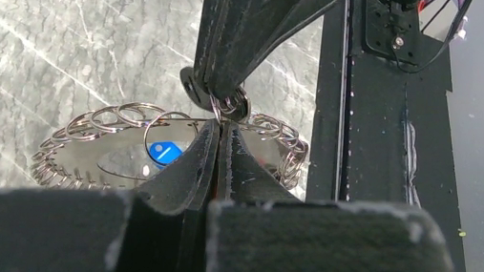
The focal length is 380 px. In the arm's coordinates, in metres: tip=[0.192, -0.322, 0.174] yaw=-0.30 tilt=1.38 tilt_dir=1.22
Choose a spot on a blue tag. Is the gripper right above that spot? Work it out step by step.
Blue tag: at (165, 152)
Going straight down, the gripper lands at: (224, 129)
Offset right in the picture ≈ -0.015 m
Offset up in the picture ≈ 0.038 m (measured parallel to the ground, though from here the point appears below the landing spot)
Picture right, in the arm's axes = (cos(yaw), sin(yaw)) = (cos(-0.30), sin(-0.30)) = (0.955, -0.296)
Picture up, in the arm's axes = (-sin(yaw), cos(yaw)) = (0.296, 0.955)
Move = offset right * picture right + offset up * picture up = -0.015 * (0.955, -0.296) + 0.038 * (0.296, 0.955) = (-0.003, 0.041) m
Goal = tip + move = (0.192, -0.322) + (-0.003, 0.041) = (0.189, -0.281) m
Distance to move = sqrt((-0.003)^2 + 0.041^2) = 0.041 m
Lined up (within 0.02 m)? 0.041 >= 0.02, so no
